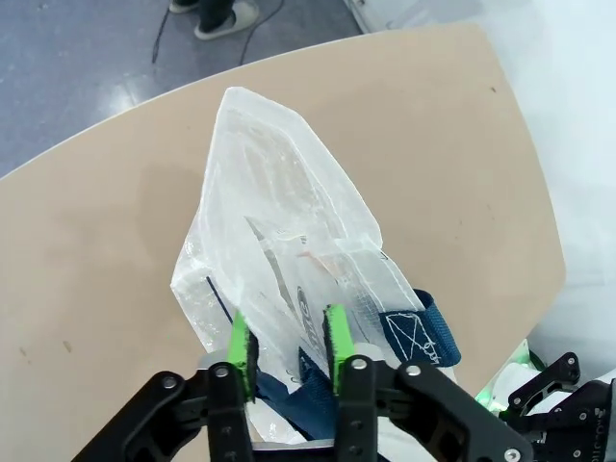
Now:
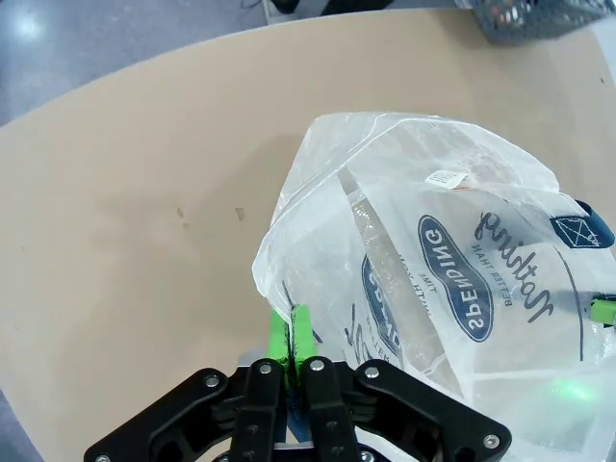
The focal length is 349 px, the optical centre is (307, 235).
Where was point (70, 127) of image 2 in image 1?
out of view
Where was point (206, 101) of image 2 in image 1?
[18, 243]
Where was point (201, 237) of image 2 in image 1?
[44, 372]
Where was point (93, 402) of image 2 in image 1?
out of view
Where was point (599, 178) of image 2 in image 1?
[487, 207]
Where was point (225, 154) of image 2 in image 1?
[43, 294]
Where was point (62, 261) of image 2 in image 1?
out of view
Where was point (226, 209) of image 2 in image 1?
[56, 345]
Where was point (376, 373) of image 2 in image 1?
on the gripper
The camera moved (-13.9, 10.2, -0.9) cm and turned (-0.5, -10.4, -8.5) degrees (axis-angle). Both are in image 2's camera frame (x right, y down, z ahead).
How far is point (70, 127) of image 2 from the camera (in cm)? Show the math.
In image 1: out of view, so can't triangulate
Estimated depth: about 29.8 cm
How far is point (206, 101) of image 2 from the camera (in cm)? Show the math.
In image 1: (18, 243)
Lens distortion: too large to triangulate
Estimated depth: about 32.9 cm
